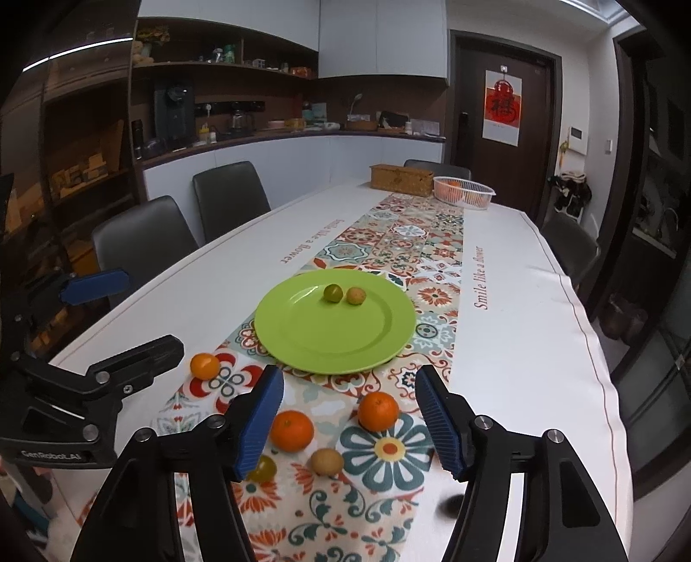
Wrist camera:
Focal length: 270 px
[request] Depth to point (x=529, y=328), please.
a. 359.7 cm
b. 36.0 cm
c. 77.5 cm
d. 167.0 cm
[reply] b
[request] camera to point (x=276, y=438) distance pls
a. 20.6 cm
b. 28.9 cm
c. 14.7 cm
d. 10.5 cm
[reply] a
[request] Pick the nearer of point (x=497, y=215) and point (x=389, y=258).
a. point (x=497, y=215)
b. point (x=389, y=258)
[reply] b
